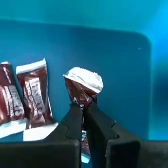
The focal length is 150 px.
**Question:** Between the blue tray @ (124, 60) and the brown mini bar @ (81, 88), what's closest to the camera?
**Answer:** the brown mini bar

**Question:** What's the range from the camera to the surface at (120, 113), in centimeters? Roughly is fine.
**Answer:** 15 cm

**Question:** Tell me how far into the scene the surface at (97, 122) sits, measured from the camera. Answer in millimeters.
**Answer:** 76 mm

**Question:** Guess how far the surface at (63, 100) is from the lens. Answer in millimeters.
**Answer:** 148 mm

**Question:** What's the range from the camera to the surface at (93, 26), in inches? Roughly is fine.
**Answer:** 6 in

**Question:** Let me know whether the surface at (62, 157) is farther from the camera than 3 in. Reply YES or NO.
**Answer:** NO

